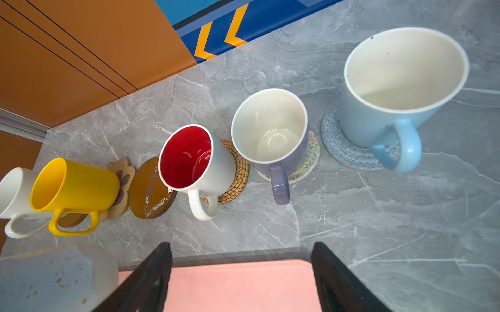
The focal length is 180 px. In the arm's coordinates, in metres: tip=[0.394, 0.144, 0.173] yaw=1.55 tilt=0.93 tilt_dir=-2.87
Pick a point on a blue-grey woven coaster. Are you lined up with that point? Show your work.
Blue-grey woven coaster: at (353, 155)
Going straight down, the gripper lands at: (286, 239)
Gap right in the picture ≈ 0.099 m
Gap up in the picture ≈ 0.095 m
Picture right, in the arm's axes = (cos(yaw), sin(yaw)) = (cos(1.55), sin(1.55)) = (0.021, 1.000)
Picture up, in the arm's axes = (-sin(yaw), cos(yaw)) = (-1.000, 0.021)
Move = gap right × picture right + gap up × picture up = 0.099 × (0.021, 1.000) + 0.095 × (-1.000, 0.021) = (-0.093, 0.101) m
New position = tip + move = (0.394, 0.144) + (-0.093, 0.101) = (0.301, 0.245) m
Distance to move = √((-0.093)² + 0.101²) = 0.137 m
Lined up (within 0.02 m)? 0.137 ≥ 0.02, so no
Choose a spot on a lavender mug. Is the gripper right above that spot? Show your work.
Lavender mug: at (269, 120)
Going straight down, the gripper lands at: (286, 239)
Gap right in the picture ≈ -0.002 m
Gap up in the picture ≈ 0.147 m
Picture right, in the arm's axes = (cos(yaw), sin(yaw)) = (cos(1.55), sin(1.55)) = (0.021, 1.000)
Picture up, in the arm's axes = (-sin(yaw), cos(yaw)) = (-1.000, 0.021)
Move = gap right × picture right + gap up × picture up = -0.002 × (0.021, 1.000) + 0.147 × (-1.000, 0.021) = (-0.147, 0.001) m
New position = tip + move = (0.394, 0.144) + (-0.147, 0.001) = (0.247, 0.145) m
Distance to move = √((-0.147)² + 0.001²) = 0.147 m
Lined up (within 0.02 m)? 0.147 ≥ 0.02, so no
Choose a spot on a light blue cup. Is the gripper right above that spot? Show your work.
Light blue cup: at (407, 68)
Going straight down, the gripper lands at: (286, 239)
Gap right in the picture ≈ 0.148 m
Gap up in the picture ≈ 0.150 m
Picture right, in the arm's axes = (cos(yaw), sin(yaw)) = (cos(1.55), sin(1.55)) = (0.021, 1.000)
Picture up, in the arm's axes = (-sin(yaw), cos(yaw)) = (-1.000, 0.021)
Move = gap right × picture right + gap up × picture up = 0.148 × (0.021, 1.000) + 0.150 × (-1.000, 0.021) = (-0.147, 0.151) m
New position = tip + move = (0.394, 0.144) + (-0.147, 0.151) = (0.247, 0.295) m
Distance to move = √((-0.147)² + 0.151²) = 0.211 m
Lined up (within 0.02 m)? 0.211 ≥ 0.02, so no
